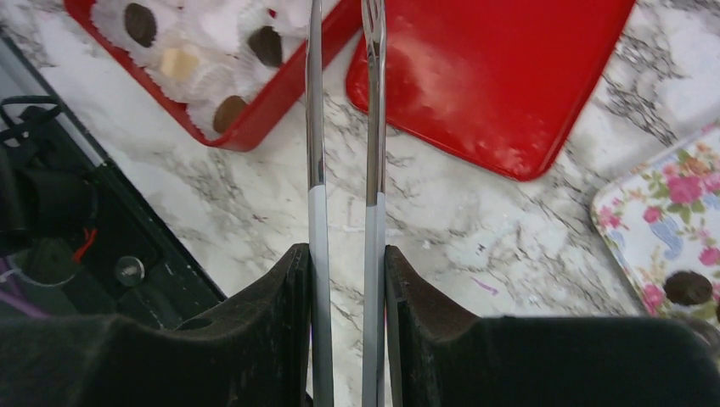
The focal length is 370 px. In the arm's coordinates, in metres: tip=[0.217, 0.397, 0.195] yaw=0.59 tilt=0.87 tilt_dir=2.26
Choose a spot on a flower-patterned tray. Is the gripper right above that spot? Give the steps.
Flower-patterned tray: pixel (655, 208)
Going straight down, the gripper lands at: (381, 224)
Error right in the image ~ 0.221 m
Error up in the image ~ 0.013 m
Image right, in the arm's axes = (cos(yaw), sin(yaw)) = (cos(0.59), sin(0.59)) = (0.831, 0.556)
Image up, in the arm's axes = (-sin(yaw), cos(yaw)) = (-0.556, 0.831)
Move = error right * image right + error up * image up = 0.221 * (0.831, 0.556) + 0.013 * (-0.556, 0.831) = (0.176, 0.134) m
Goal = tip + move = (0.217, 0.397) + (0.176, 0.134) = (0.393, 0.531) m
Length of the move = sqrt(0.176**2 + 0.134**2) = 0.221 m
Lined up (within 0.02 m)? 0.221 >= 0.02, so no
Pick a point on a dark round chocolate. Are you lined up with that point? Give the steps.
Dark round chocolate: pixel (689, 287)
Going straight down, the gripper lands at: (381, 224)
Error right in the image ~ 0.238 m
Error up in the image ~ -0.047 m
Image right, in the arm's axes = (cos(yaw), sin(yaw)) = (cos(0.59), sin(0.59)) = (0.831, 0.556)
Image up, in the arm's axes = (-sin(yaw), cos(yaw)) = (-0.556, 0.831)
Move = error right * image right + error up * image up = 0.238 * (0.831, 0.556) + (-0.047) * (-0.556, 0.831) = (0.224, 0.093) m
Goal = tip + move = (0.217, 0.397) + (0.224, 0.093) = (0.441, 0.490) m
Length of the move = sqrt(0.224**2 + 0.093**2) = 0.243 m
Lined up (within 0.02 m)? 0.243 >= 0.02, so no
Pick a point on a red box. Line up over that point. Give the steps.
Red box: pixel (284, 89)
Going straight down, the gripper lands at: (381, 224)
Error right in the image ~ -0.073 m
Error up in the image ~ 0.110 m
Image right, in the arm's axes = (cos(yaw), sin(yaw)) = (cos(0.59), sin(0.59)) = (0.831, 0.556)
Image up, in the arm's axes = (-sin(yaw), cos(yaw)) = (-0.556, 0.831)
Move = error right * image right + error up * image up = -0.073 * (0.831, 0.556) + 0.110 * (-0.556, 0.831) = (-0.122, 0.051) m
Goal = tip + move = (0.217, 0.397) + (-0.122, 0.051) = (0.095, 0.448) m
Length of the move = sqrt((-0.122)**2 + 0.051**2) = 0.132 m
Lined up to begin with (within 0.02 m)? 0.132 >= 0.02, so no
